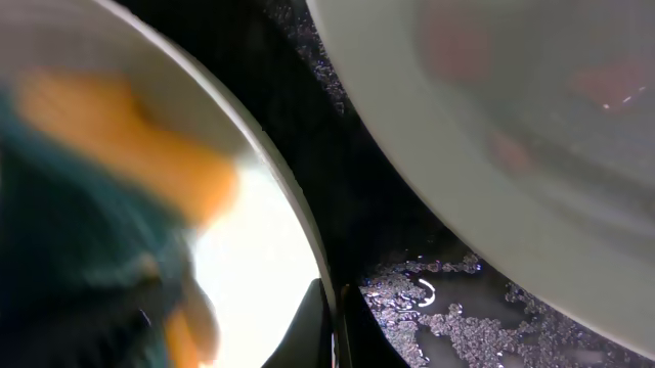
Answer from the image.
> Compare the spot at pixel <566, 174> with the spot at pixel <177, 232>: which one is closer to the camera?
the spot at pixel <566, 174>
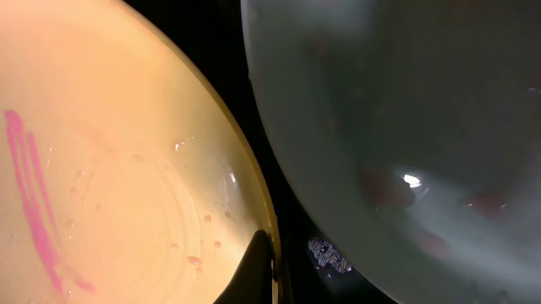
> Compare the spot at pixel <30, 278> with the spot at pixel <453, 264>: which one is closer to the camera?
the spot at pixel <453, 264>
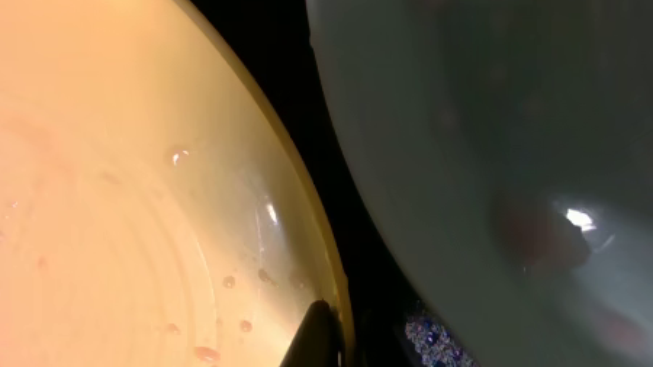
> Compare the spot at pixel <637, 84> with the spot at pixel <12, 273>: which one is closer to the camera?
the spot at pixel <637, 84>
